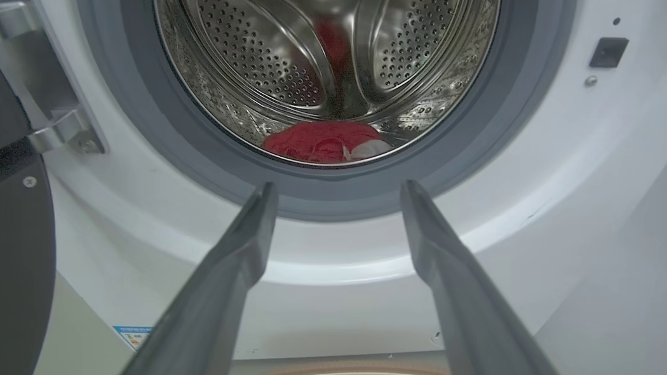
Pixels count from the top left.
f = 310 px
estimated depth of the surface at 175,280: 350 millimeters
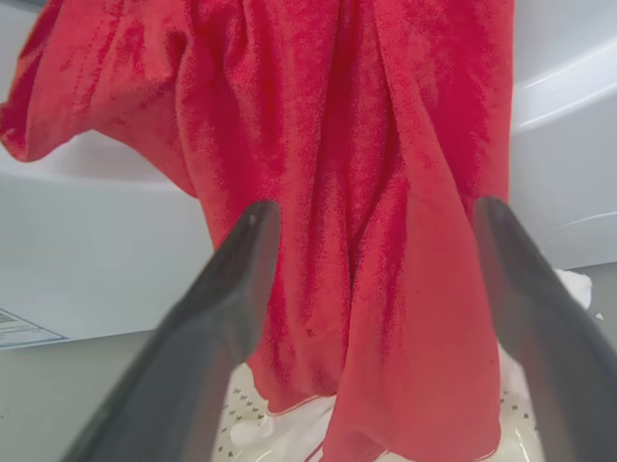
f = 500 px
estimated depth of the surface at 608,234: 344 millimeters
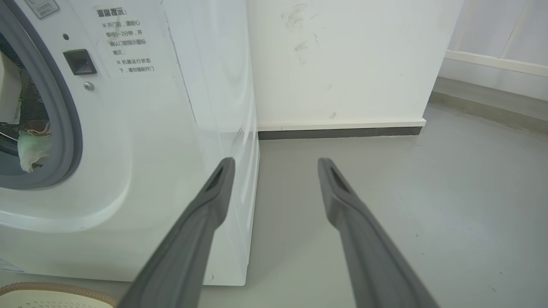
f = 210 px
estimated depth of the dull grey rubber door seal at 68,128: 231 millimeters
